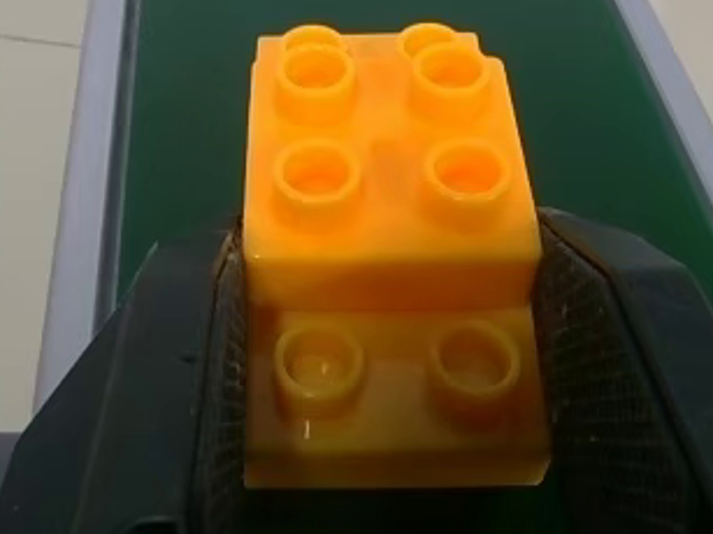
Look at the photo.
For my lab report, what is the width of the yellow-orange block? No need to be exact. Around 3 cm.
